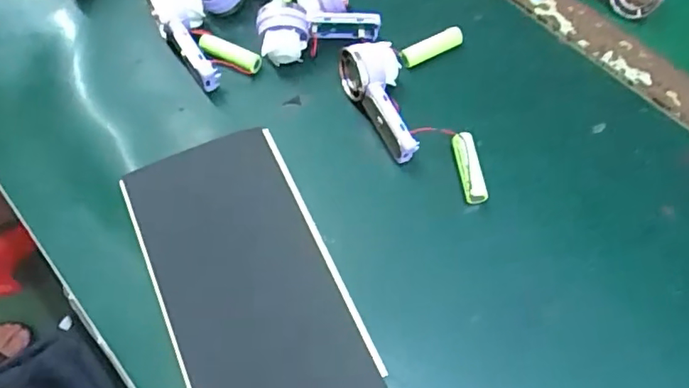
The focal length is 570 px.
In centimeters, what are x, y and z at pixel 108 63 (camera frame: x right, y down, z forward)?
(-19.5, -10.8, 46.7)

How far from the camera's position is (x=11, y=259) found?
1.028 metres

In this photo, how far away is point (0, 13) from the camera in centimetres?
49.7

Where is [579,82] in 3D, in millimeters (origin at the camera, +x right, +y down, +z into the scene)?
(183, -86, 439)

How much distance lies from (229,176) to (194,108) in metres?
0.078

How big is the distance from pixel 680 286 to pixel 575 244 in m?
0.066

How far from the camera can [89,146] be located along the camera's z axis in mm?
433

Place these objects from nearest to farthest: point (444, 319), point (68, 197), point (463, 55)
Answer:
1. point (444, 319)
2. point (68, 197)
3. point (463, 55)

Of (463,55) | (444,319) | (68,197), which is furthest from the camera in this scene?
(463,55)

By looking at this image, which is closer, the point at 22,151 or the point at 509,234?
the point at 509,234

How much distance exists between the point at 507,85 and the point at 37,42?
0.392m

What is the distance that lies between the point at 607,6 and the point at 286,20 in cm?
26.6

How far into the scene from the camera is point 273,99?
435mm

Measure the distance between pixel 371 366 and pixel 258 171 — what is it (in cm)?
15.1

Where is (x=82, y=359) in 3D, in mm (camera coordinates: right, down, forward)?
(-218, 137, 469)

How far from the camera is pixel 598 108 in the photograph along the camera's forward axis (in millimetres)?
424

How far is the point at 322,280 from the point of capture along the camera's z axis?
0.354 metres

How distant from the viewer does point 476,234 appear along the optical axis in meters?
0.379

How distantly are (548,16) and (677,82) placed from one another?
4.37 inches

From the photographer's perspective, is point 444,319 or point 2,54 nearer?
point 444,319

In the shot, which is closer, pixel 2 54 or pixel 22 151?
pixel 22 151

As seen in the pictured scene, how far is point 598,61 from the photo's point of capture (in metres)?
0.441

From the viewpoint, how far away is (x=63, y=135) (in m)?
0.441
